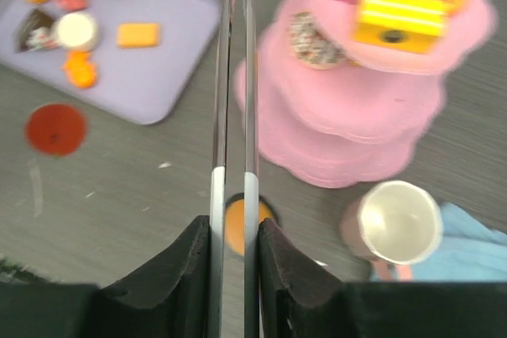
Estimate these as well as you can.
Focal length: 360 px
The blue towel at (480, 256): still ahead of the fingertips after they advance 4.7 cm in the direction they face?
A. Yes B. No

A

Guess how far the pink mug at (391, 222) is from the lens.
A. 44.7 cm B. 81.9 cm

A

Quick one: fingertip distance to the orange coaster at (54, 129)?
A. 43.9 cm B. 21.7 cm

A

What is the lateral distance, with direction, from the gripper tips to the blue towel at (480, 256)?
A. 28.2 cm right B. 28.2 cm left

A

lateral offset of the pink mug at (391, 222) from the gripper fingers?
A. 19.1 cm left B. 19.1 cm right

B

